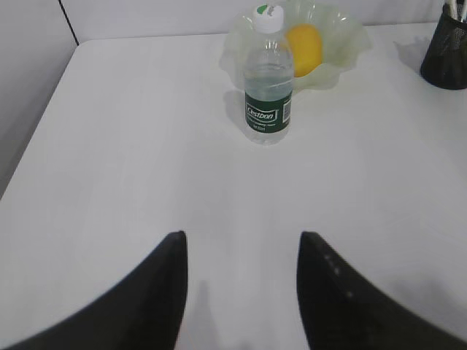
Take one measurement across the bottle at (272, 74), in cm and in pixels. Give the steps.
Actual size ~ 5.6 cm
Edge pixels: (244, 74), (293, 74)
Size in the image = 293 - 244 = 49 px
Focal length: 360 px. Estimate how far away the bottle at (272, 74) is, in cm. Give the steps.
Depth = focal length * actual size / size in the image = 360 * 5.6 / 49 = 41.1 cm
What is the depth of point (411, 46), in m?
0.606
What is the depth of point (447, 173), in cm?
43.1
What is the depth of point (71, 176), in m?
0.455
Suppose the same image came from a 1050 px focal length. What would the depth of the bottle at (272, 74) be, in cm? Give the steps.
Depth = focal length * actual size / size in the image = 1050 * 5.6 / 49 = 120.0 cm
